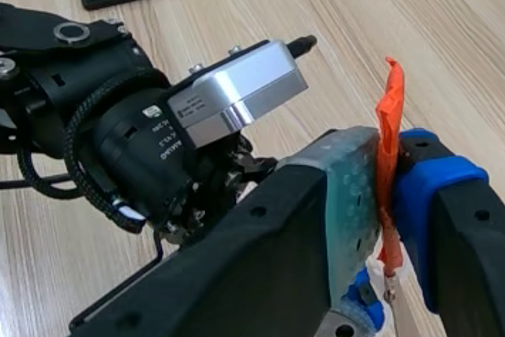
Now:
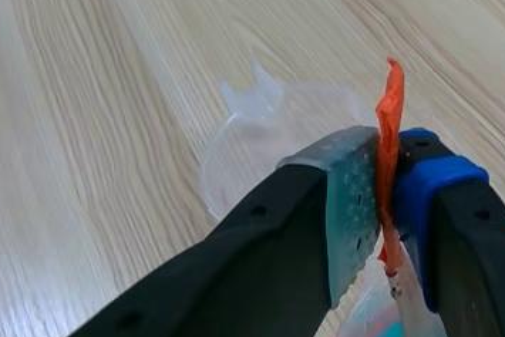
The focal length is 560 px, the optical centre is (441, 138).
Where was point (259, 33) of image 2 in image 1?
[302, 121]
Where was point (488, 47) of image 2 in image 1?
[494, 167]
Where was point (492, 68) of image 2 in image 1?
[495, 187]
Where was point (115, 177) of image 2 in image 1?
hidden
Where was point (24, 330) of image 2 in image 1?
out of view
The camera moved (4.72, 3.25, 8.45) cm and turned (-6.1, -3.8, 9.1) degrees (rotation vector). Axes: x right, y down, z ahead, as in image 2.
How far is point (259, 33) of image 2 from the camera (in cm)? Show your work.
In image 1: (302, 121)
Lens distortion: small
Without the rotation = (302, 121) rotated by (6.1, 3.8, -9.1) degrees = (334, 81)
Disparity in x = 334 - 259 = 75 px
Pixels from centre = 334 - 441 = -107 px
Depth = (focal length * move right - pixels from centre * move ahead) / disparity = (560 * 4.72 - (-107) * 8.45) / 75 = (2643.2 - (-904.15)) / 75 = 3547.35 / 75 = 47.3 cm
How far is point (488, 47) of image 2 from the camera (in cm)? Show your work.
In image 1: (494, 167)
Lens distortion: small
Without the rotation = (494, 167) rotated by (6.1, 3.8, -9.1) degrees = (531, 96)
Disparity in y = 96 - 47 = 49 px
Pixels from centre = 96 - 138 = -42 px
Depth = (focal length * move down - pixels from centre * move ahead) / disparity = (560 * 3.25 - (-42) * 8.45) / 49 = (1820 - (-354.9)) / 49 = 2174.9 / 49 = 44.4 cm
